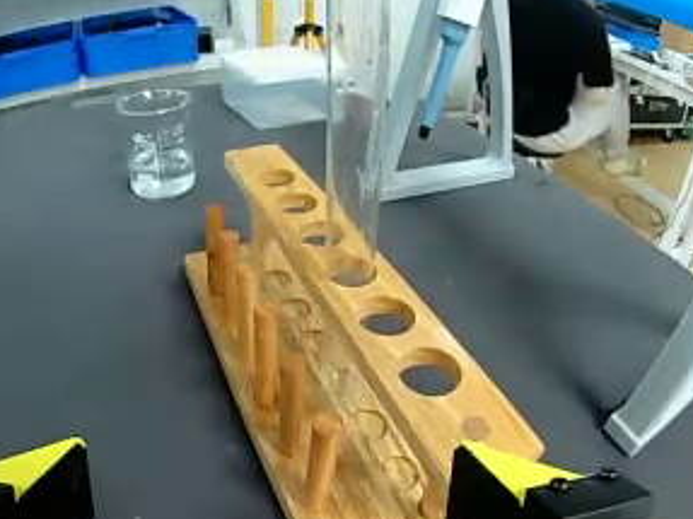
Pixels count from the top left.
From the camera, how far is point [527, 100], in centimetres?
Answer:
161.4 centimetres
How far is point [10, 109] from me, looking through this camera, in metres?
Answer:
1.673 metres
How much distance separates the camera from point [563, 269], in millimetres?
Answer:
372 millimetres
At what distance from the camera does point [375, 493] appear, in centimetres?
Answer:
20.2 centimetres
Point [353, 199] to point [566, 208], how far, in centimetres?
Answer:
34.4 centimetres
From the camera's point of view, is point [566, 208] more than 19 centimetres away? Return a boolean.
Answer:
true
